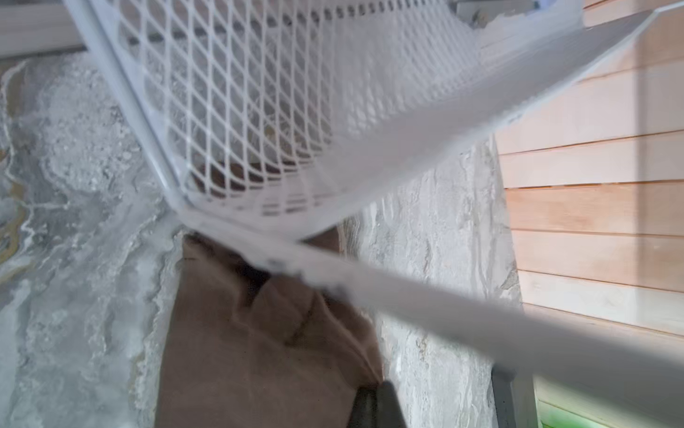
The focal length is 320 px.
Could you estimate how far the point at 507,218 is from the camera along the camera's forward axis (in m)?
0.44

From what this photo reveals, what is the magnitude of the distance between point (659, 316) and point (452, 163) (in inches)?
13.36

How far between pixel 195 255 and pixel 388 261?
16.9cm

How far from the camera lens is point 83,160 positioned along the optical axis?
6.95 inches

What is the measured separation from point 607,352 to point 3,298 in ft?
0.75

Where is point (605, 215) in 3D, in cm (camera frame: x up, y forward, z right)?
(-0.2, 37.1, 33.8)

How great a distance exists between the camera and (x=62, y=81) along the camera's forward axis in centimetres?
17.2

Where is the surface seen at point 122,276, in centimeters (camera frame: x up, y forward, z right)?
(-3.2, 18.7, -11.9)

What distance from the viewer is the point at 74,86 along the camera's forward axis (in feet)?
0.57

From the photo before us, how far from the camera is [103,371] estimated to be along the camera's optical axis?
0.600 ft

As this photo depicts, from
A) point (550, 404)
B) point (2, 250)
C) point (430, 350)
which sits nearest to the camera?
point (2, 250)

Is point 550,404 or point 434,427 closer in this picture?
point 434,427

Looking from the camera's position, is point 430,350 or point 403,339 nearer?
point 403,339

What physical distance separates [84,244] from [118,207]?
23mm

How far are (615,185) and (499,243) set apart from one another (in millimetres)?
150

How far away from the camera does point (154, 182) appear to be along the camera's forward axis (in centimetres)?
19.4

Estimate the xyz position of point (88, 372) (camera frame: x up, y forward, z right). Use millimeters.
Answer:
(-78, 179, -132)

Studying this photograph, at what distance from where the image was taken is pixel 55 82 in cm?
17.1

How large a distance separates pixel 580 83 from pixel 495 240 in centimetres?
20.3

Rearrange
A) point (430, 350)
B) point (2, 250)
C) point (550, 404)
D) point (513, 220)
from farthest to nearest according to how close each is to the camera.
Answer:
point (550, 404) → point (513, 220) → point (430, 350) → point (2, 250)

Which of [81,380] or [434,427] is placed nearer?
[81,380]

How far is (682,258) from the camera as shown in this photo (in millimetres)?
330

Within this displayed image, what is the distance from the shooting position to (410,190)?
0.32 m
